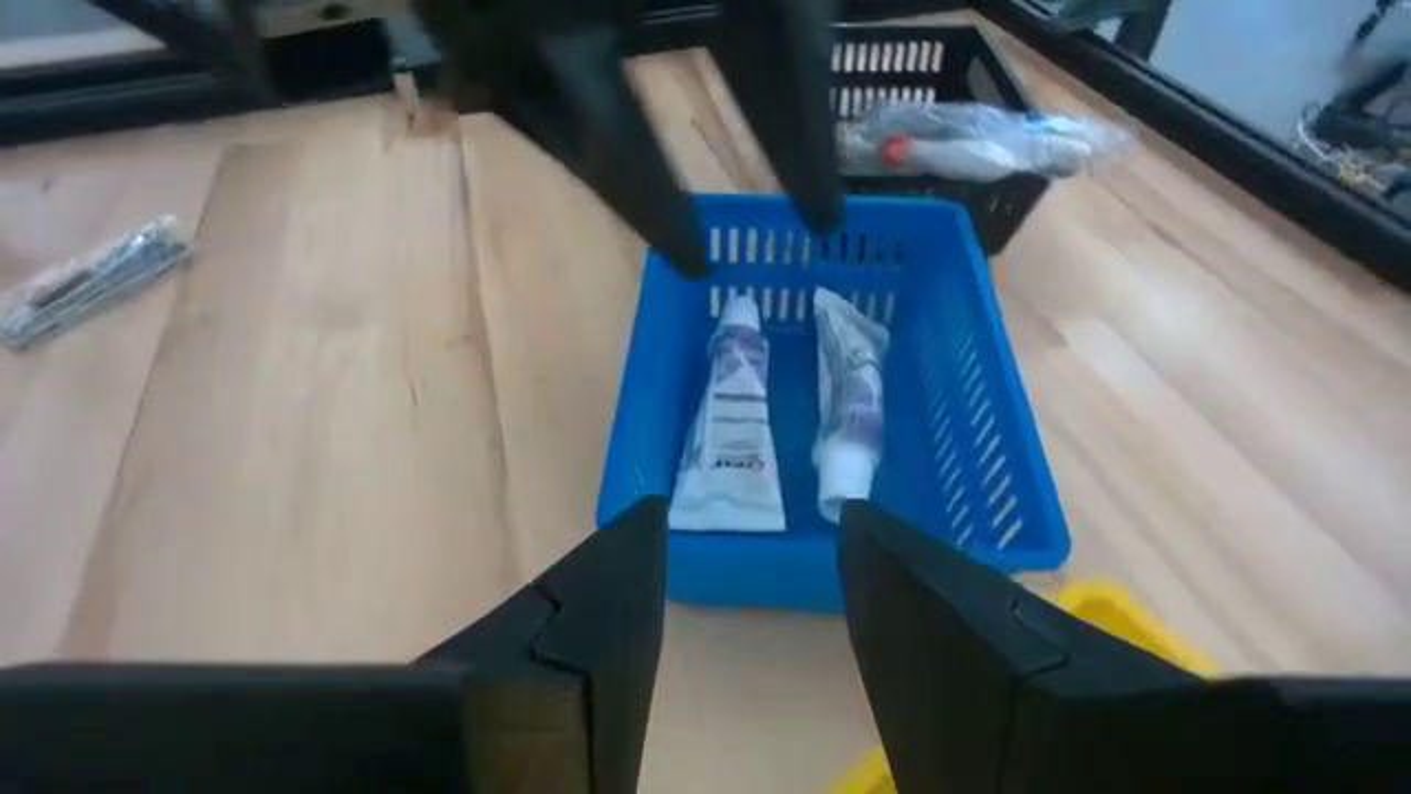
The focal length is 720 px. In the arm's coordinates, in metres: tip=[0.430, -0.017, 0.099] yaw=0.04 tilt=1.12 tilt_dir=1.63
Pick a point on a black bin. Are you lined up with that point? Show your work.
Black bin: at (922, 65)
Going straight down, the gripper lands at: (755, 761)
Error right in the picture ≈ 0.112 m
Error up in the picture ≈ 0.353 m
Picture right, in the arm's axes = (cos(yaw), sin(yaw)) = (cos(0.04), sin(0.04)) = (0.999, 0.040)
Picture up, in the arm's axes = (-sin(yaw), cos(yaw)) = (-0.040, 0.999)
Move = error right × picture right + error up × picture up = 0.112 × (0.999, 0.040) + 0.353 × (-0.040, 0.999) = (0.098, 0.357) m
Goal = tip + move = (0.430, -0.017) + (0.098, 0.357) = (0.528, 0.340) m
Length of the move = √(0.098² + 0.357²) = 0.370 m
Lined up (within 0.02 m)? 0.370 ≥ 0.02, so no
